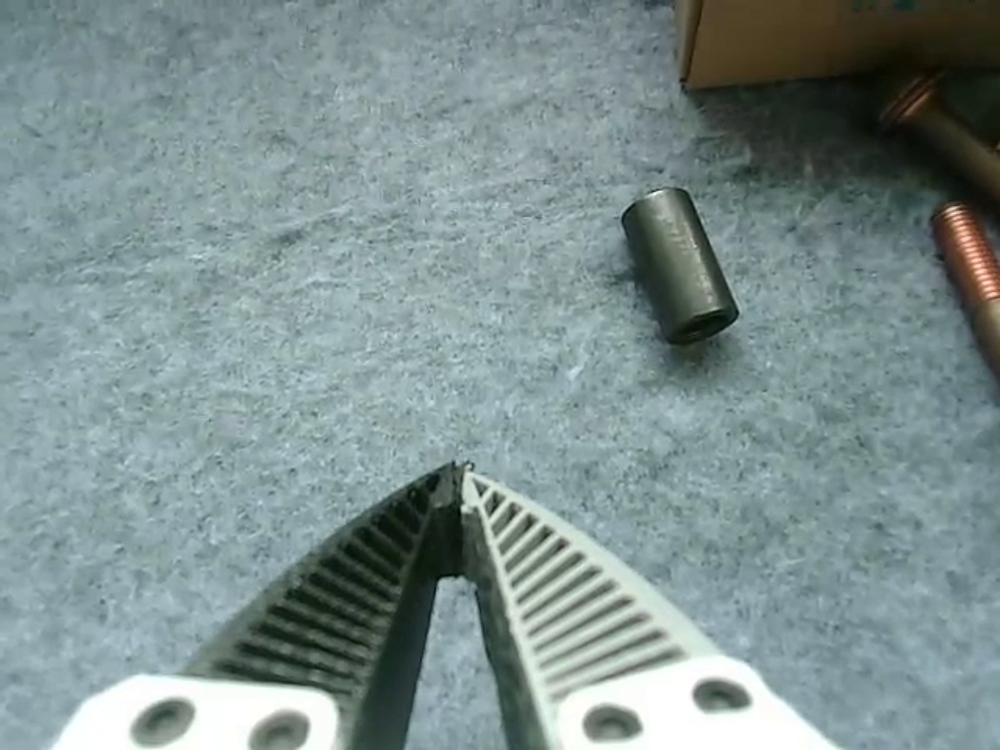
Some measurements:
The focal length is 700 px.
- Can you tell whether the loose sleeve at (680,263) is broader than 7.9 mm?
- Yes.
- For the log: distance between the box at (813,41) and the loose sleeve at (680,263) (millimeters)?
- 67 mm.
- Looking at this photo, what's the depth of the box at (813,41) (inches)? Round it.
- 7 in.
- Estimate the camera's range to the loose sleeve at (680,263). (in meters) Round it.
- 0.16 m.
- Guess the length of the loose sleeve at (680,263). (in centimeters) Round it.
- 4 cm.
